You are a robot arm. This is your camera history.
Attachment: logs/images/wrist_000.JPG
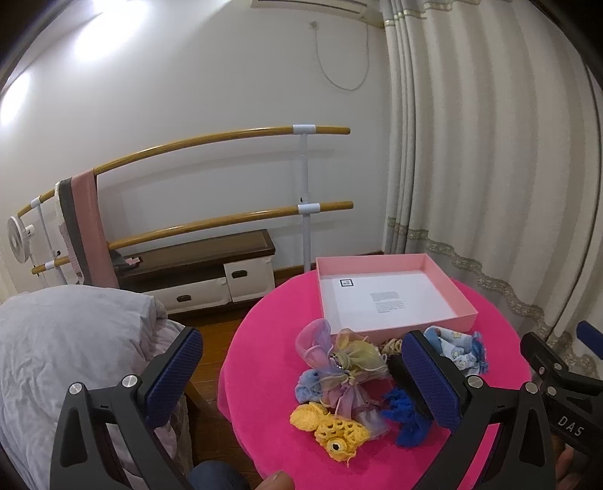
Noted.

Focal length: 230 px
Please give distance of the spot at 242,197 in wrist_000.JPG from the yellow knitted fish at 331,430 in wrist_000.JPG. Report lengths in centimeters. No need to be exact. around 159 cm
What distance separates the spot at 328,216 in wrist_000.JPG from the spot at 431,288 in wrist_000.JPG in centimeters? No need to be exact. around 141 cm
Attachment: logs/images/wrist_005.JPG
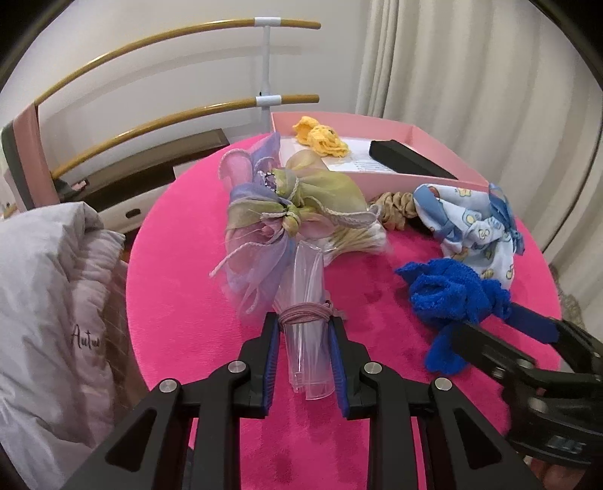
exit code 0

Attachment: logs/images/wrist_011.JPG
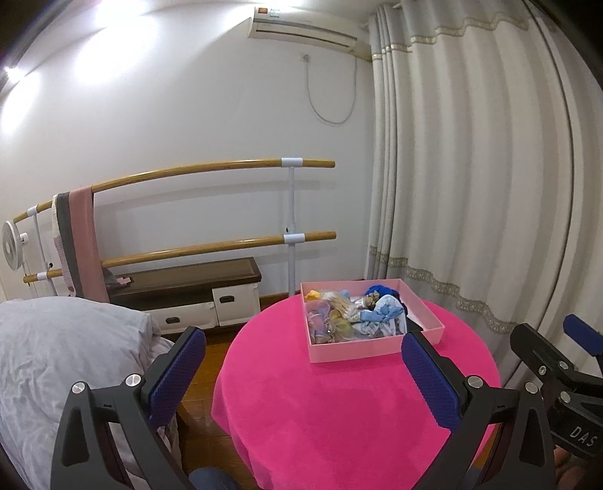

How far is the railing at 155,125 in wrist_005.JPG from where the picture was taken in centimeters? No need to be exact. around 86 cm
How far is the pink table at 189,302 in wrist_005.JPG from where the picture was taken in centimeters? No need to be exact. around 18 cm
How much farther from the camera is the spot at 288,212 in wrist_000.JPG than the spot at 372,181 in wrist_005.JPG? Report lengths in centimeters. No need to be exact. 120 cm
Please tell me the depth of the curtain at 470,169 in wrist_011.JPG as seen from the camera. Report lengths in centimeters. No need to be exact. around 96 cm
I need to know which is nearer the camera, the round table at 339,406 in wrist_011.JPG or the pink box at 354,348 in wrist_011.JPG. the round table
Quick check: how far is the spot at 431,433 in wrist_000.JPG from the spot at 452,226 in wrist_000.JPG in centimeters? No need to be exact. around 145 cm
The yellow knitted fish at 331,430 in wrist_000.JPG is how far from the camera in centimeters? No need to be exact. around 25 cm
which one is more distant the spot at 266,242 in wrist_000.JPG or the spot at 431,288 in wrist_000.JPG the spot at 266,242 in wrist_000.JPG
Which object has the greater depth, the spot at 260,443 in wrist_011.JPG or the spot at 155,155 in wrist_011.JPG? the spot at 155,155 in wrist_011.JPG
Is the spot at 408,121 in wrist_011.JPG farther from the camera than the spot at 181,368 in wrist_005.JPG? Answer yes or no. yes
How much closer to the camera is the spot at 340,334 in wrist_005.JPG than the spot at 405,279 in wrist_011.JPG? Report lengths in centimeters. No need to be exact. 143 cm
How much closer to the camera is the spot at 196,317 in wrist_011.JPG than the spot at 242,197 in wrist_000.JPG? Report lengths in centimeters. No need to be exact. 26 cm
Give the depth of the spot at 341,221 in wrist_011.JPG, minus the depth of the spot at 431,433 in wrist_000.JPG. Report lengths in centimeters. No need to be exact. 154 cm
